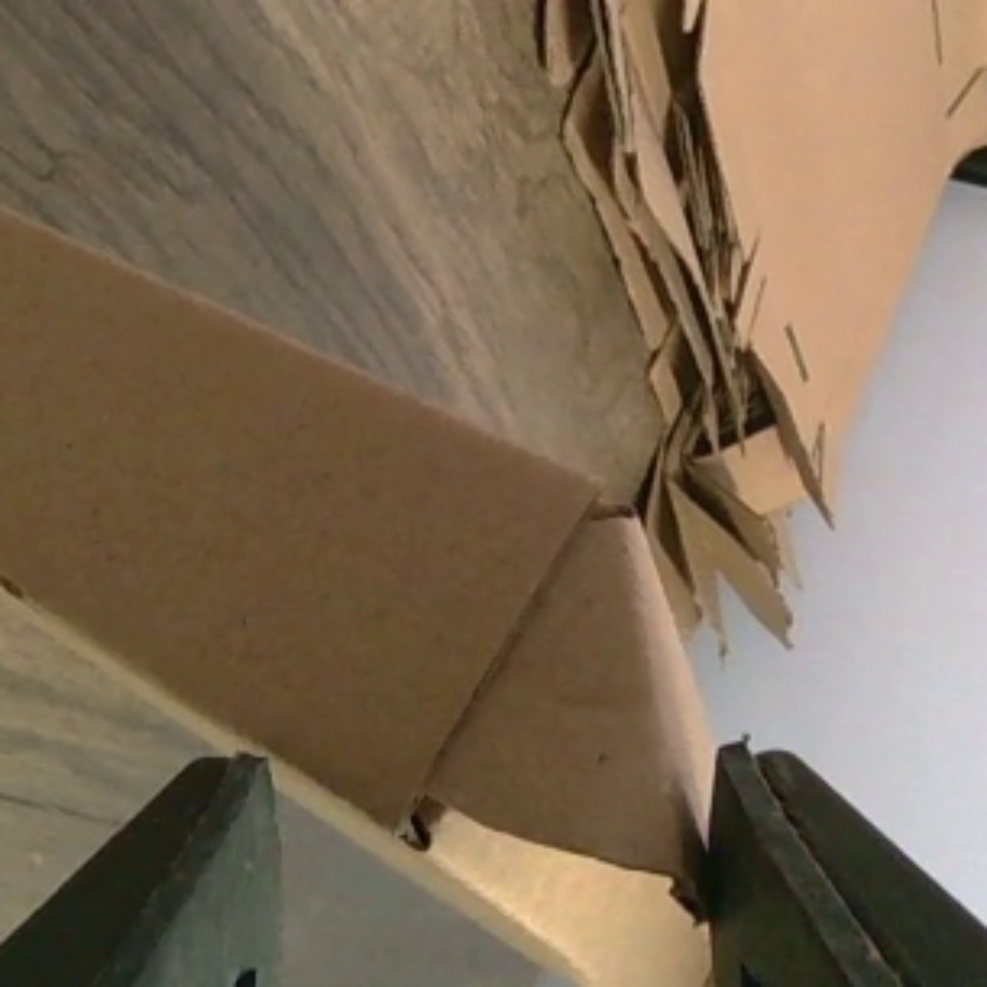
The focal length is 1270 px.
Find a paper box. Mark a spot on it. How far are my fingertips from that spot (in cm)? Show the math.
Where the fingertips would meet: pixel (493, 825), depth: about 9.5 cm
Paper box: pixel (377, 597), depth: about 10.0 cm
Ahead = object depth - fingertip depth = 10.0 - 9.5 = 0.5 cm
Right of the fingertips: about -0.9 cm
Down from the fingertips: about -1.6 cm
Distance = sqrt(ahead^2 + right^2 + down^2) = sqrt(0.5^2 + (-0.9)^2 + (-1.6)^2) = 1.9 cm
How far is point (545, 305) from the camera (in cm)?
41.9
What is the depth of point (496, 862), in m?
0.099
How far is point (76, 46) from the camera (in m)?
0.212
